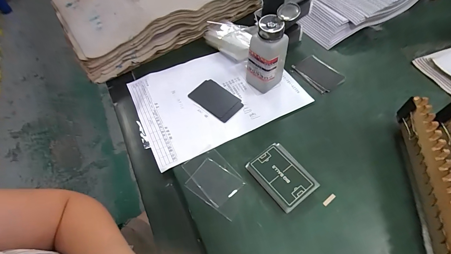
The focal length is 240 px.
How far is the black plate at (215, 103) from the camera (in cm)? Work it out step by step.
Opposite edges: (197, 86), (235, 113)
Actual size ≈ 8.9 cm
Apparent size = sqrt((235 - 197)^2 + (113 - 86)^2) = 47 px
Depth = focal length * actual size / apparent size = 240 * 8.9 / 47 = 45.4 cm
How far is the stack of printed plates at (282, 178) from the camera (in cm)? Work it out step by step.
Opposite edges: (261, 152), (303, 200)
Actual size ≈ 9.4 cm
Apparent size = sqrt((303 - 261)^2 + (200 - 152)^2) = 64 px
Depth = focal length * actual size / apparent size = 240 * 9.4 / 64 = 35.2 cm
